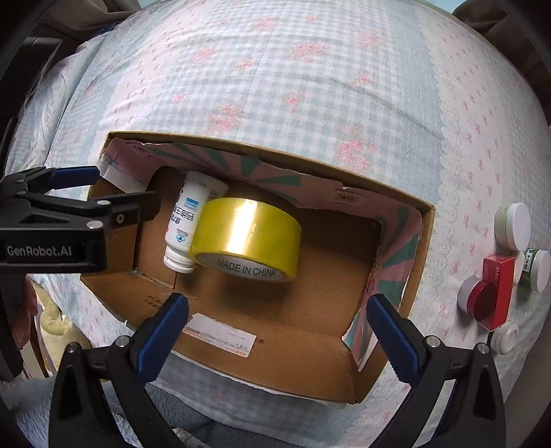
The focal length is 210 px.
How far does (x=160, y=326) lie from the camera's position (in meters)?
0.079

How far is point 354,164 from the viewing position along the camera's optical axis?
0.712 feet

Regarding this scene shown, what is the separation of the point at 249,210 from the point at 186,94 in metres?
0.236

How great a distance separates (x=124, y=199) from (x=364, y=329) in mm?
212

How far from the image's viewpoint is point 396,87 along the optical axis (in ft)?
0.637

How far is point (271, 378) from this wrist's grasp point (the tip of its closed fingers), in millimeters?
80

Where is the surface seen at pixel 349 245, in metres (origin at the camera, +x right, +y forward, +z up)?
(0.079, 0.217, -0.010)

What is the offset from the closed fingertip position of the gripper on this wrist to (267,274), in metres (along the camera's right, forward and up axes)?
(-0.008, 0.059, 0.002)

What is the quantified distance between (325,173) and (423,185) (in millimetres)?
161

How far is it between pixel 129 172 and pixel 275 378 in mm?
269

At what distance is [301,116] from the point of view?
0.724 ft

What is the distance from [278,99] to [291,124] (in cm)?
4.0

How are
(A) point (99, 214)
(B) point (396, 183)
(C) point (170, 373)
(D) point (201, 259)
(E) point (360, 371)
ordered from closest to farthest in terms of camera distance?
1. (A) point (99, 214)
2. (E) point (360, 371)
3. (D) point (201, 259)
4. (B) point (396, 183)
5. (C) point (170, 373)

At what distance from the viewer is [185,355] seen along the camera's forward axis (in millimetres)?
144

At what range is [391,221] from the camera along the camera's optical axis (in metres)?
0.172

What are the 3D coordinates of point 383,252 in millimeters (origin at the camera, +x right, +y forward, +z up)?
(106, 188, -16)

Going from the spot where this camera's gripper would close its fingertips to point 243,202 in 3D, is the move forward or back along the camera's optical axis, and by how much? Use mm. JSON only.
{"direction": "forward", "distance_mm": 36}

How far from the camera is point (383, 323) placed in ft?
0.301

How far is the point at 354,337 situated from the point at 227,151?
206mm

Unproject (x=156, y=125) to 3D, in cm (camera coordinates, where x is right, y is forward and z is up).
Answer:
(-18.3, 25.3, 16.9)

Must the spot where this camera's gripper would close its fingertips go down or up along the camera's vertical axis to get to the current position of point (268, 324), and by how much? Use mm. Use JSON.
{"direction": "down", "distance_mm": 60}

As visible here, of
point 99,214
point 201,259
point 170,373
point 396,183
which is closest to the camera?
point 99,214

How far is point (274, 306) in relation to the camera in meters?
0.231

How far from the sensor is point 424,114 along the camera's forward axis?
0.190 m

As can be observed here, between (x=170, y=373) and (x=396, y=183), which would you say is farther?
(x=170, y=373)
